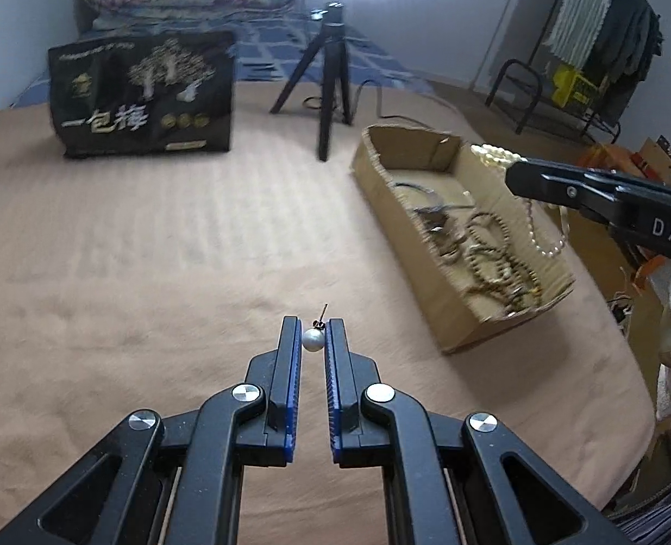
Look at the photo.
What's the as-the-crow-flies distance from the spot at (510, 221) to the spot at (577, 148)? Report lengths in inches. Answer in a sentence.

The distance from the spot at (510, 221) to the spot at (577, 148) is 94.3 in.

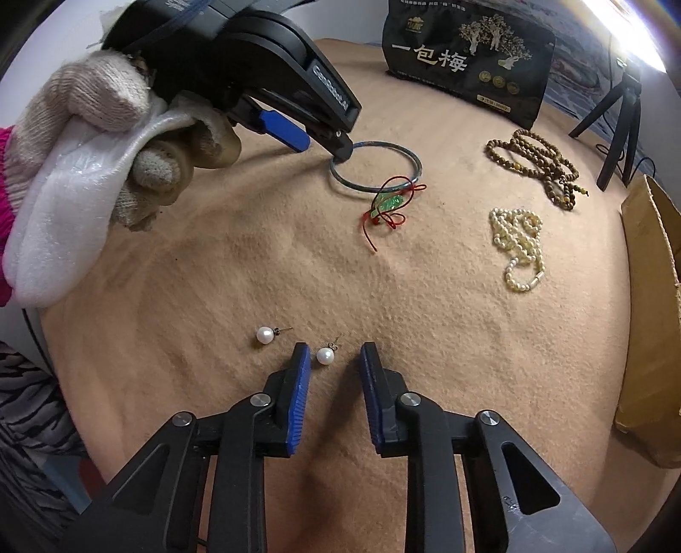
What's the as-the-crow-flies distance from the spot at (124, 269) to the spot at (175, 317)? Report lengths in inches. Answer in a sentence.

The distance from the spot at (124, 269) to the spot at (175, 317) is 3.3 in.

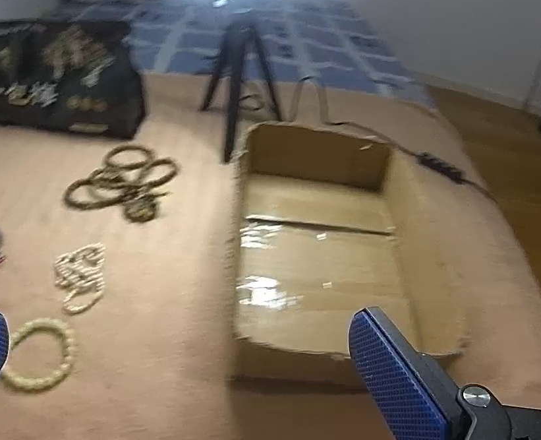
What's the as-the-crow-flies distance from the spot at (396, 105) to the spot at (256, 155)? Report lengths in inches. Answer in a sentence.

The distance from the spot at (396, 105) to the spot at (256, 155) is 14.5 in.

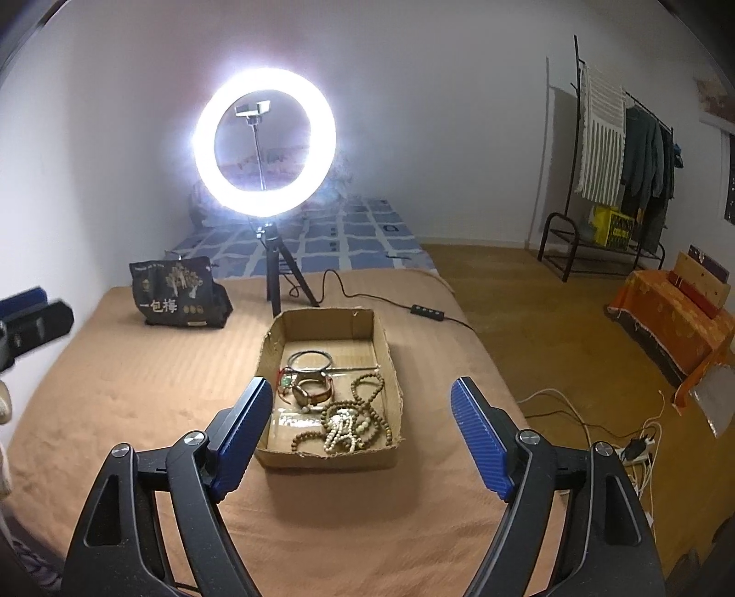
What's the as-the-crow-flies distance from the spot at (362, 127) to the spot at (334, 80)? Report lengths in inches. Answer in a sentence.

The distance from the spot at (362, 127) to the spot at (334, 80) is 13.7 in.

